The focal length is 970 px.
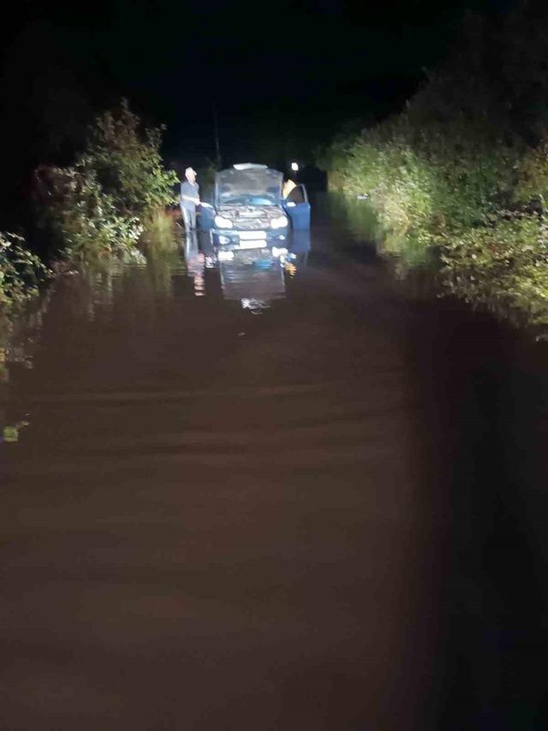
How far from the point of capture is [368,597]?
5.31 meters

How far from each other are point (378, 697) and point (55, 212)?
15.3 meters

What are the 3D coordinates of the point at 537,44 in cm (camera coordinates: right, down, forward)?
(450, -550, 1652)

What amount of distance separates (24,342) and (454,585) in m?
7.57

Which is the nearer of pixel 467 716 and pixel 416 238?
pixel 467 716

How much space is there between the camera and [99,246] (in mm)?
19547

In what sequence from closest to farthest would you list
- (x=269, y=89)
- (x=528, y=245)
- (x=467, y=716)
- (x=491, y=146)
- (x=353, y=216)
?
1. (x=467, y=716)
2. (x=528, y=245)
3. (x=491, y=146)
4. (x=353, y=216)
5. (x=269, y=89)

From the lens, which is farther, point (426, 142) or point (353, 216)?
point (353, 216)

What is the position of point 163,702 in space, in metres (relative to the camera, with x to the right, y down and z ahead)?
(-0.51, 1.55, 4.45)

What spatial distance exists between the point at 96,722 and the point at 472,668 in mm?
1786

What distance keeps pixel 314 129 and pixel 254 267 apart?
4005 cm

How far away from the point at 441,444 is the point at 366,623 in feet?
9.18

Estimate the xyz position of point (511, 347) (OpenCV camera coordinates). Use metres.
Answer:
(2.62, -0.20, 10.64)

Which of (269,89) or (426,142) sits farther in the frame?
(269,89)

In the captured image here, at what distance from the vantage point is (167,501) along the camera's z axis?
667 centimetres

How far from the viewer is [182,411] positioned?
8.63 metres

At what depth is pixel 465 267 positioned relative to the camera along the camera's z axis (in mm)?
16406

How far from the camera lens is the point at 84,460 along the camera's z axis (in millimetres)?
7516

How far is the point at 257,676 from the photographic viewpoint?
460cm

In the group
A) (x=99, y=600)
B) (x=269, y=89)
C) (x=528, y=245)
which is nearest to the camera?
(x=99, y=600)

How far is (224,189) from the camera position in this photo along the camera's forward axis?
987 inches

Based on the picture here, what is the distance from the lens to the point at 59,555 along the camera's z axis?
5922 mm

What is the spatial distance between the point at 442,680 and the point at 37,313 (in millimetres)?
10137
